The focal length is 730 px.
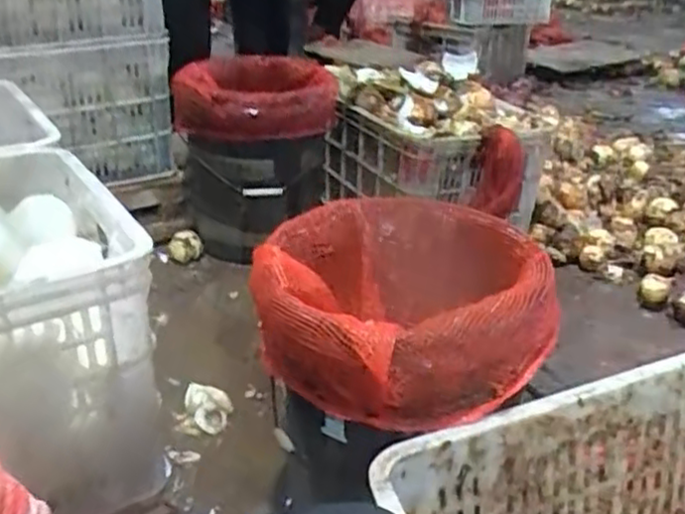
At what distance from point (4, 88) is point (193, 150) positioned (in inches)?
16.70

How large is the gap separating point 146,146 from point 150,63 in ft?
0.563

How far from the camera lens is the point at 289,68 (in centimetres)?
154.2

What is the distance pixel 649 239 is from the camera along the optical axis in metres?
1.602

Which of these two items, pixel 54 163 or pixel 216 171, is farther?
pixel 216 171

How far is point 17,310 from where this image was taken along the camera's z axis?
59.9 centimetres

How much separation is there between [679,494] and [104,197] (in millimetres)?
714

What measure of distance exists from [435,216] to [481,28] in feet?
5.851

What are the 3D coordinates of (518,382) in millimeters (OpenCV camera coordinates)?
(169, 120, 695)

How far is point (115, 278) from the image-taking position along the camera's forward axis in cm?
64.3

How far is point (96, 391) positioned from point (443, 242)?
426mm

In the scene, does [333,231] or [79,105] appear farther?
[79,105]

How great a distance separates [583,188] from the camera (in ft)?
5.661

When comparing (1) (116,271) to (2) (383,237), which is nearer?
(1) (116,271)

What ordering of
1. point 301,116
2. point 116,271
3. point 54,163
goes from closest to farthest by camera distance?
point 116,271 → point 54,163 → point 301,116

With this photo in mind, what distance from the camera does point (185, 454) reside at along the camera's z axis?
3.373 feet

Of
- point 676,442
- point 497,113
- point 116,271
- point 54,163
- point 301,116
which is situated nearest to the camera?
point 116,271

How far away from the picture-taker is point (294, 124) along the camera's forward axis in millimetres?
1376

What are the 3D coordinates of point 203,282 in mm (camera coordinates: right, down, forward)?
(-277, 50, 1443)

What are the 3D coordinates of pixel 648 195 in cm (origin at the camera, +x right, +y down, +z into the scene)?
(73.9, -14.7, 175.3)

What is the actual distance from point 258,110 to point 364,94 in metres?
0.275

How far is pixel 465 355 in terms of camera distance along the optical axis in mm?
666

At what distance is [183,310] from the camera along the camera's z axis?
1.342 m
